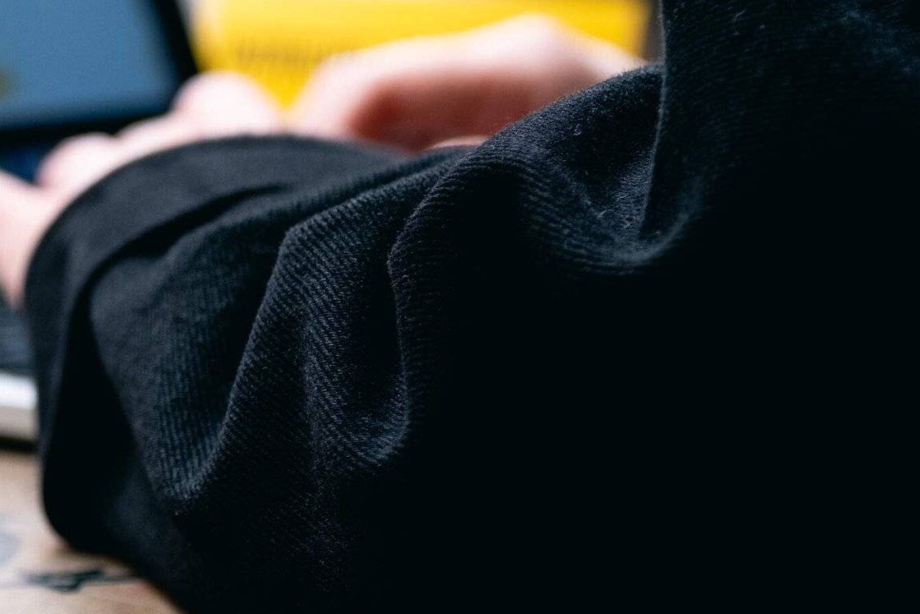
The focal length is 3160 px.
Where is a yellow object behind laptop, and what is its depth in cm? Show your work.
Position in the image: (379, 13)
Endpoints: (195, 25), (652, 5)
Size in the image = √((652 − 195)² + (25 − 5)²) = 457 px
True size ≈ 12.8 cm
Distance = focal length × true size / size in the image = 3160 × 12.8 / 457 = 88.5 cm
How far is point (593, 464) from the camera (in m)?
0.437
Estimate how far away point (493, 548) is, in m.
0.443
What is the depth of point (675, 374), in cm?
42.8
